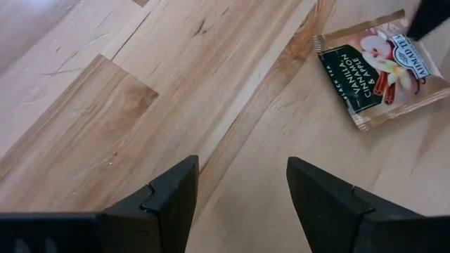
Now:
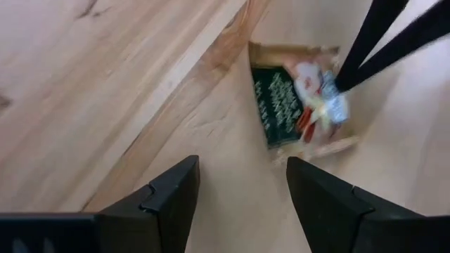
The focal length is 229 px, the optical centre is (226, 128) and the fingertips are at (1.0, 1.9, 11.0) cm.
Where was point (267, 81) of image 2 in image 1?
[337, 61]
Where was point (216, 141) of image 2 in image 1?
[301, 117]
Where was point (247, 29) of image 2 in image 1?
[319, 25]
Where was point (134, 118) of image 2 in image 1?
[235, 102]
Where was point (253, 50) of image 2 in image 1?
[318, 41]
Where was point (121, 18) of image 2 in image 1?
[220, 32]
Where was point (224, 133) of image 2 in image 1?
[307, 109]
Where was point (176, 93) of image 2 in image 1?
[264, 82]
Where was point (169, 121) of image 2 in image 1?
[260, 104]
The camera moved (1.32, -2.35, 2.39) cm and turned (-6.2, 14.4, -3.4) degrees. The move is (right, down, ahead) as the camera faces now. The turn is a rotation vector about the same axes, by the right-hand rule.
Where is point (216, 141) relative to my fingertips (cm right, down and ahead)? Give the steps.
Match in image 1: (301, 117)
Lens distortion: small
With the camera's turn undone = (301, 117) rotated by (6.2, -14.4, 3.4) degrees = (243, 96)
Disparity in y = 96 - 141 = -45 px
Pixels from centre = 96 - 128 = -32 px
Depth = (focal length · move down - pixels from centre · move ahead) / disparity = (229 · (-2.35) - (-32) · 2.39) / (-45) = (-538.15 - (-76.48)) / (-45) = -461.67 / (-45) = 10.3 cm
Right of the camera = (x - centre x) · depth / focal length = (216 - 226) · 10.3 / 229 = -0.4 cm
Down from the camera = (y - centre y) · depth / focal length = (141 - 128) · 10.3 / 229 = 0.6 cm
Offset = (right, down, depth) - fingertips = (-0.4, 0.6, 10.3) - (1.0, 1.9, 11.0) = (-1.4, -1.3, -0.7) cm
Would closing now pinch that exact spot? maybe
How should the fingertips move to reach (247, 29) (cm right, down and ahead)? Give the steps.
Match in image 1: (319, 25)
Lens distortion: small
With the camera's turn undone = (319, 25) rotated by (6.2, -14.4, 3.4) degrees = (266, 6)
Disparity in y = 6 - 29 = -23 px
Pixels from centre = 6 - 128 = -122 px
Depth = (focal length · move down - pixels from centre · move ahead) / disparity = (229 · (-2.35) - (-122) · 2.39) / (-23) = (-538.15 - (-291.58)) / (-23) = -246.57 / (-23) = 10.7 cm
Right of the camera = (x - centre x) · depth / focal length = (247 - 226) · 10.7 / 229 = 1.0 cm
Down from the camera = (y - centre y) · depth / focal length = (29 - 128) · 10.7 / 229 = -4.6 cm
Offset = (right, down, depth) - fingertips = (1.0, -4.6, 10.7) - (1.0, 1.9, 11.0) = (0.0, -6.5, -0.3) cm
Would closing now pinch that exact spot? no
